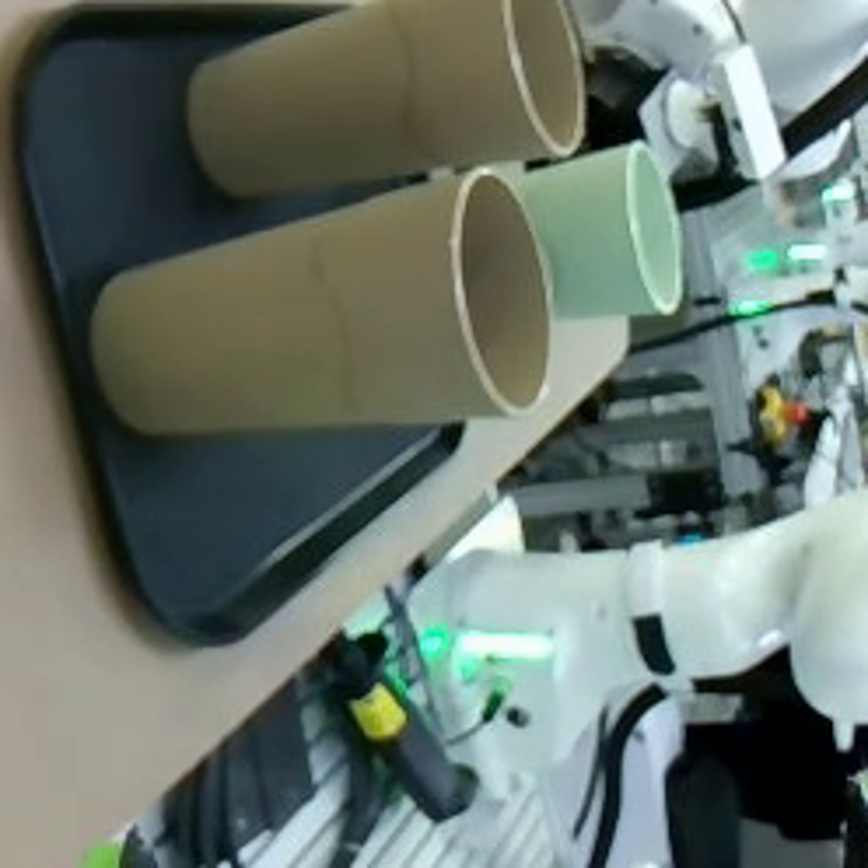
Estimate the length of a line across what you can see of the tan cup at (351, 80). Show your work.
Physical size ≈ 17.1 cm
Opposite edges: (189, 102), (577, 50)
Apparent size = √((577 - 189)² + (102 - 50)²) = 391 px
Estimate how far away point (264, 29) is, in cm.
61.1
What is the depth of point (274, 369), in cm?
43.2
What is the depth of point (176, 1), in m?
0.530
